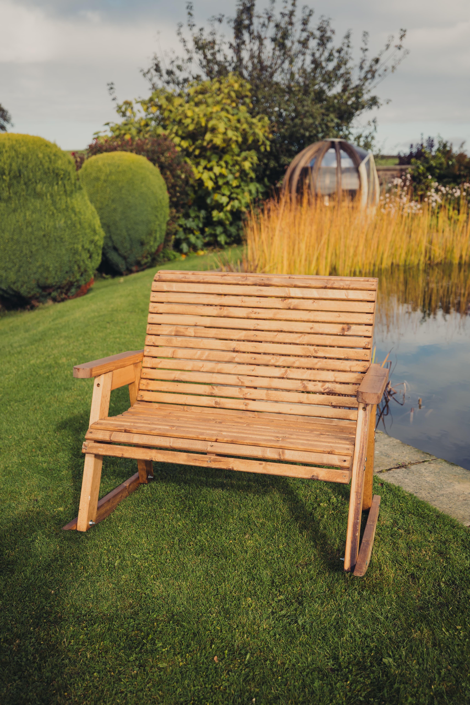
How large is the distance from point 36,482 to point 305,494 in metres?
1.54

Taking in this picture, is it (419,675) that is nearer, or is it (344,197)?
(419,675)

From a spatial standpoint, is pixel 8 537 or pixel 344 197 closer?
pixel 8 537

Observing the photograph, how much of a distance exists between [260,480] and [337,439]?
0.95m

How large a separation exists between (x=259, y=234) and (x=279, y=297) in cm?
471

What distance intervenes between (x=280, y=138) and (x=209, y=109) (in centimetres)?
406

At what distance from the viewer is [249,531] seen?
2.57 metres

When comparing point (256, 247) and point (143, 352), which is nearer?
point (143, 352)

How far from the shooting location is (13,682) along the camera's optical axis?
1780mm

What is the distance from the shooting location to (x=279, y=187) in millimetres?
13344

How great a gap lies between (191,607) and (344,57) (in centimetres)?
1664

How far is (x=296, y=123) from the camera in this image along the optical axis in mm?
13797

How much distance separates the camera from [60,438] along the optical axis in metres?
3.65

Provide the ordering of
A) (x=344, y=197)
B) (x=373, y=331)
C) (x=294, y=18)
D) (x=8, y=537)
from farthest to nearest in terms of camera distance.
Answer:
1. (x=294, y=18)
2. (x=344, y=197)
3. (x=373, y=331)
4. (x=8, y=537)

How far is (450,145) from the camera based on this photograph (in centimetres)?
1427

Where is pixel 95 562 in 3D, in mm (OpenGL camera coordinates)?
(-619, -932, -2363)

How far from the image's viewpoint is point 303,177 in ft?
35.9

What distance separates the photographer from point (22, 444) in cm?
357

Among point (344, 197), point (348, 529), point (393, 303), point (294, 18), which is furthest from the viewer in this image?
point (294, 18)

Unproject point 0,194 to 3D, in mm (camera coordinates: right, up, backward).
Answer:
(-3198, 2151, -7273)

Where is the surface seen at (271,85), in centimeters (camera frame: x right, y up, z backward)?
(98, 724, -1448)

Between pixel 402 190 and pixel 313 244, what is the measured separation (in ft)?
18.0

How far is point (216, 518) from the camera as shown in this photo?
8.85 ft
